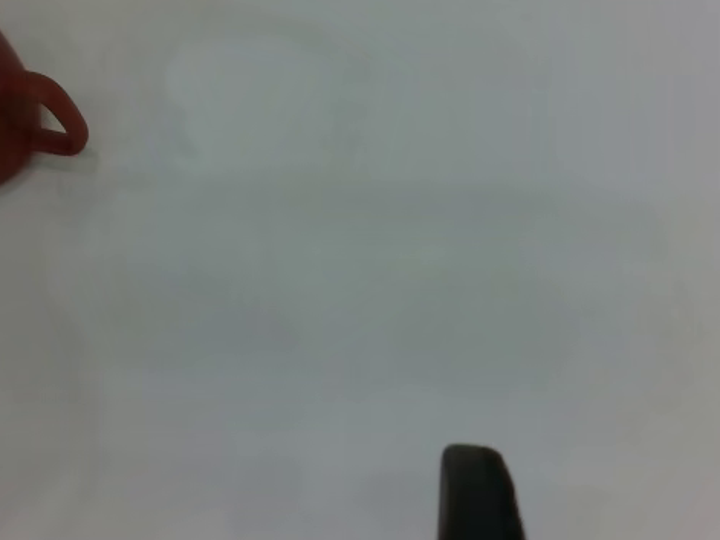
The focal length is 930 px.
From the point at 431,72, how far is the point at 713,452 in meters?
0.290

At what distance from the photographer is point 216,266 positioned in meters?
0.544

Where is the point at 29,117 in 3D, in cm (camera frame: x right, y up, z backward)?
(-19.8, 9.2, -55.0)

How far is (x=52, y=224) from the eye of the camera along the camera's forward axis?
55.3 cm

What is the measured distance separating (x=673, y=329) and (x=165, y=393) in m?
0.287

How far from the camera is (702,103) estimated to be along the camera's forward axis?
618 millimetres

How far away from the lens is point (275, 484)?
48.5 cm

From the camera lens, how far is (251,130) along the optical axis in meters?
0.592

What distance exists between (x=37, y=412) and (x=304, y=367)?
0.146 m

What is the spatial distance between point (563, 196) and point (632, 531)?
0.202 meters

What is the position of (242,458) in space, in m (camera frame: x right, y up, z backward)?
(-0.062, -0.099, -0.491)

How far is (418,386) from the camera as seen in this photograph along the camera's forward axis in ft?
1.689

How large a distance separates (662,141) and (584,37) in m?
0.094

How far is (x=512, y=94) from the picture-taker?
616mm

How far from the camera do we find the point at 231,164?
1.900 ft

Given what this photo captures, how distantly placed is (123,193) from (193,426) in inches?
6.20

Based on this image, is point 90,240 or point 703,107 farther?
point 703,107

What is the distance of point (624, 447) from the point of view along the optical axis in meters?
0.505

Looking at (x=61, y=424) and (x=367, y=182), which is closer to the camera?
(x=61, y=424)

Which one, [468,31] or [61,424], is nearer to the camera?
[61,424]

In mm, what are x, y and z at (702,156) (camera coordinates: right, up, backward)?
(214, 71, -598)

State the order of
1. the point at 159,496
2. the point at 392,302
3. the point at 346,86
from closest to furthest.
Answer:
the point at 159,496 < the point at 392,302 < the point at 346,86

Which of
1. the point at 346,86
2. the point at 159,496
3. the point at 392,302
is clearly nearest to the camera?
the point at 159,496
